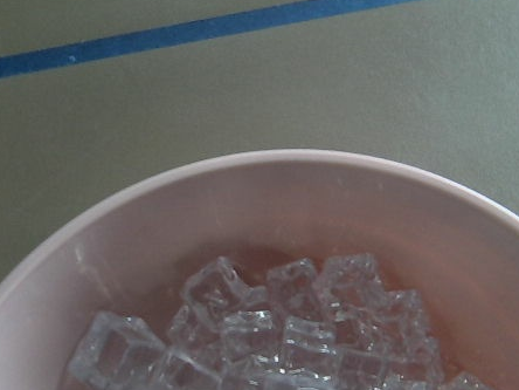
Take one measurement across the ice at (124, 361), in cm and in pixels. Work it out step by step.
Real span ≈ 2.7 cm
Opposite edges: (84, 337), (147, 375)
Span in the image = sqrt((147 - 84)^2 + (375 - 337)^2) = 74 px
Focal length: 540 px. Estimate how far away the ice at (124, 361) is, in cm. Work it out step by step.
Distance = focal length * real span / span in the image = 540 * 2.7 / 74 = 19.7 cm
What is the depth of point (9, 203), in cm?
24.8
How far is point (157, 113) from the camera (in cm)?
25.3
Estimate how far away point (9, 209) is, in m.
0.248
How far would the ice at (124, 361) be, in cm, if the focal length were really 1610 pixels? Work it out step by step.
Distance = focal length * real span / span in the image = 1610 * 2.7 / 74 = 58.7 cm
